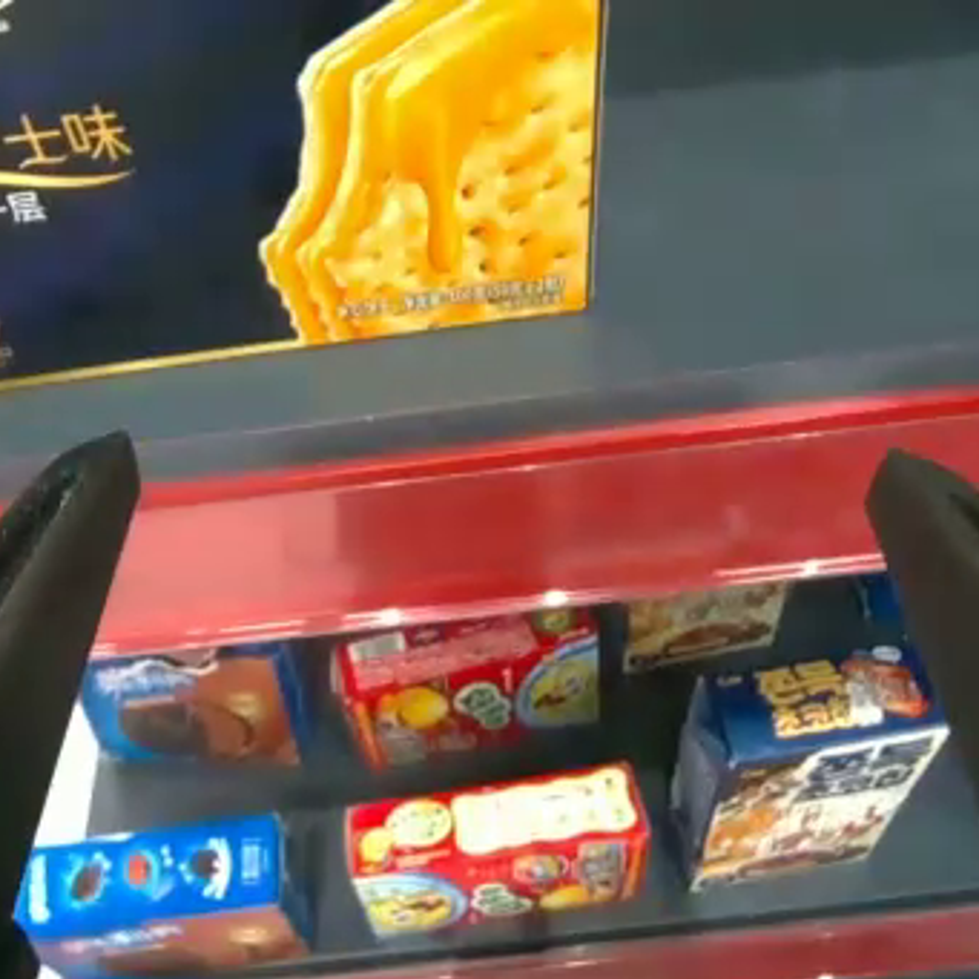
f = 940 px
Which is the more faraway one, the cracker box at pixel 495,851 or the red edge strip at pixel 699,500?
Of the cracker box at pixel 495,851 and the red edge strip at pixel 699,500, the one with the larger depth is the cracker box.
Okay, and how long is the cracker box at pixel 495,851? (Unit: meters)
The longest side of the cracker box at pixel 495,851 is approximately 0.14 meters.
